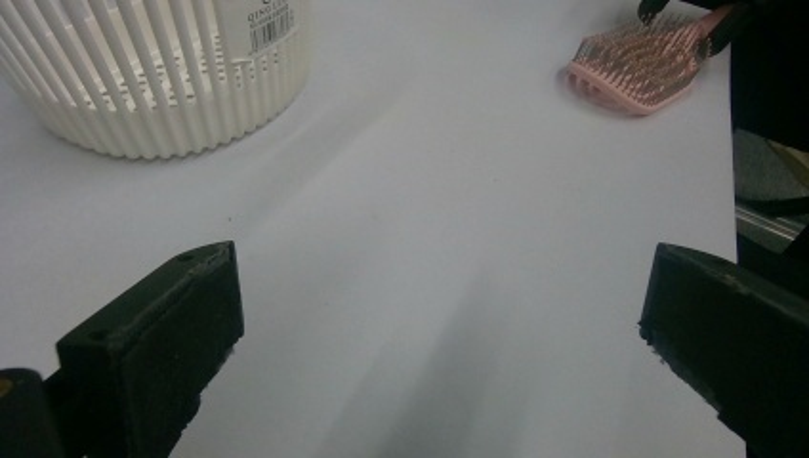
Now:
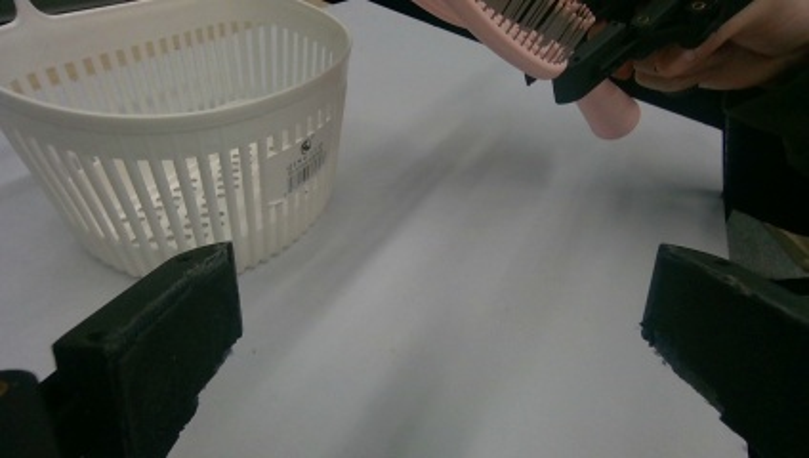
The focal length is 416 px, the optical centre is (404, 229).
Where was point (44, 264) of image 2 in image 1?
[3, 143]
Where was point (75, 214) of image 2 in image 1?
[19, 73]
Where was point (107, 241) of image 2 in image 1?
[63, 105]
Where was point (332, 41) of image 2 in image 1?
out of view
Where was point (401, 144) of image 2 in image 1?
[384, 31]
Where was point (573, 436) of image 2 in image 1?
[561, 292]
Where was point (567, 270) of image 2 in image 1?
[559, 146]
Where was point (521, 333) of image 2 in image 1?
[510, 202]
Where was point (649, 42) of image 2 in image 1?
out of view
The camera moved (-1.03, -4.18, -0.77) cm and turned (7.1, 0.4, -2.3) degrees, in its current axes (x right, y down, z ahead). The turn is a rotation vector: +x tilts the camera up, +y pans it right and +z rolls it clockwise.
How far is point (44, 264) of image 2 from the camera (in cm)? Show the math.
Same point in image 1: (3, 143)
Lens distortion: small
Corrected for the turn = (3, 143) rotated by (-7.1, -0.4, 2.3) degrees = (8, 180)
Parallax in y = 180 − 264 = -84 px
Pixels from centre = 180 − 229 = -49 px
Depth = (focal length × move down − pixels from centre × move ahead) ÷ parallax = (416 × (-4.18) − (-49) × (-0.77)) ÷ (-84) = (-1738.88 − 37.73) ÷ (-84) = -1776.61 ÷ (-84) = 21.2 cm
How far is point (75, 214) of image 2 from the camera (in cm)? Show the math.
Same point in image 1: (19, 73)
Lens distortion: small
Corrected for the turn = (19, 73) rotated by (-7.1, -0.4, 2.3) degrees = (34, 114)
Parallax in y = 114 − 214 = -100 px
Pixels from centre = 114 − 229 = -115 px
Depth = (focal length × move down − pixels from centre × move ahead) ÷ parallax = (416 × (-4.18) − (-115) × (-0.77)) ÷ (-100) = (-1738.88 − 88.55) ÷ (-100) = -1827.43 ÷ (-100) = 18.3 cm
